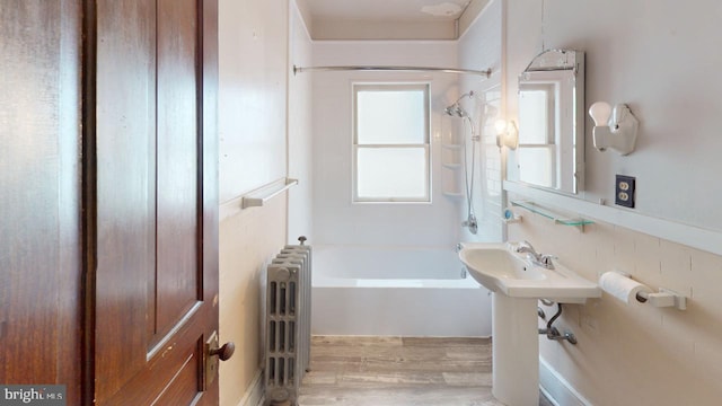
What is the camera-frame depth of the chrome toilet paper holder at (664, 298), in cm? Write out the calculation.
Edge pixels: (635, 295), (687, 301)
True span parallel to the image plane ≈ 17.1 cm
Span in pixels = √((687 - 635)² + (301 - 295)²) = 52 px
Focal length ≈ 410 px
Distance from the camera = focal length × true span / span in pixels = 410 × 17.1 / 52 = 134.8 cm
